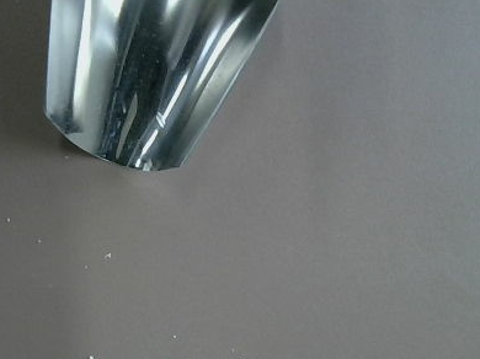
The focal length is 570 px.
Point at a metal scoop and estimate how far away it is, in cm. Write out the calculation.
Pixel: (160, 15)
Edge pixels: (51, 39), (251, 52)
Span in pixels = sqrt((251 - 51)**2 + (52 - 39)**2) = 200 px
Actual span ~ 8.7 cm
Distance from the camera = focal length * actual span / span in pixels = 570 * 8.7 / 200 = 24.8 cm
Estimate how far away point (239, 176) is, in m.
0.286
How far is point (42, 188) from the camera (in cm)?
28.6
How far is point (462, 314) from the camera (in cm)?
29.7
